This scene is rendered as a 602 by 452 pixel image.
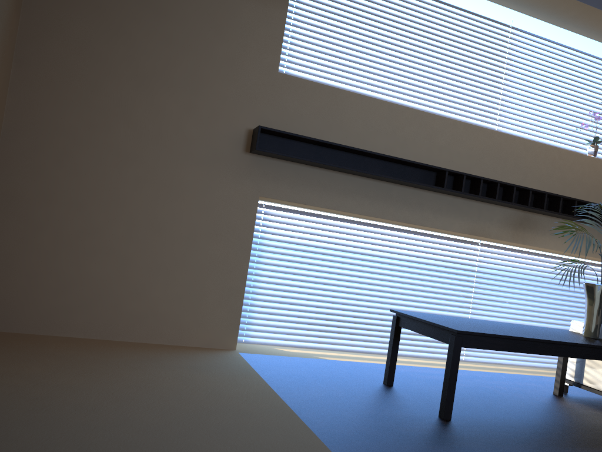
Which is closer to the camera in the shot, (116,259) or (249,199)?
(116,259)

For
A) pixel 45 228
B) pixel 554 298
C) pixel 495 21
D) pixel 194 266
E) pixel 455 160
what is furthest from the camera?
pixel 554 298

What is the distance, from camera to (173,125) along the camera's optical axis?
4.43 meters

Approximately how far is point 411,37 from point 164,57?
269 centimetres

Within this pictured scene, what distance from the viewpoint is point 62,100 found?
163 inches

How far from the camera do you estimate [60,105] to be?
414cm

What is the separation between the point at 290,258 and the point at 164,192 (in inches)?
56.5

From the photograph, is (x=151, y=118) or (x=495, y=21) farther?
(x=495, y=21)

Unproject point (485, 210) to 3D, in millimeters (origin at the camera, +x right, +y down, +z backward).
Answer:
(1963, -305, -5533)

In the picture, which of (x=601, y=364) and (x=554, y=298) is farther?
(x=554, y=298)

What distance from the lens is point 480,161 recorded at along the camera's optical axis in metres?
5.49

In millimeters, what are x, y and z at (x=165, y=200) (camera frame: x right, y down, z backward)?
(-1151, -334, -4427)

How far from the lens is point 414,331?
396cm

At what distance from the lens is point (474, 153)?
215 inches

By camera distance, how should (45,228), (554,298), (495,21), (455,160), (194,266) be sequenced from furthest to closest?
(554,298)
(495,21)
(455,160)
(194,266)
(45,228)

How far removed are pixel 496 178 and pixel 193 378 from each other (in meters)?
3.82

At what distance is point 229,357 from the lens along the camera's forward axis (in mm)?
4339

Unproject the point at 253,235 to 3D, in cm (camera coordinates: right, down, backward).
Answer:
(-43, -4, -469)

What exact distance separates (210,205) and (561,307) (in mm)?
4550

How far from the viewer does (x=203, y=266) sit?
455cm

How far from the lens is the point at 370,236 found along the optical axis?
548 centimetres

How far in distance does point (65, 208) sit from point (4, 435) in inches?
91.2

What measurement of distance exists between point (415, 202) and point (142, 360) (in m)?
2.99
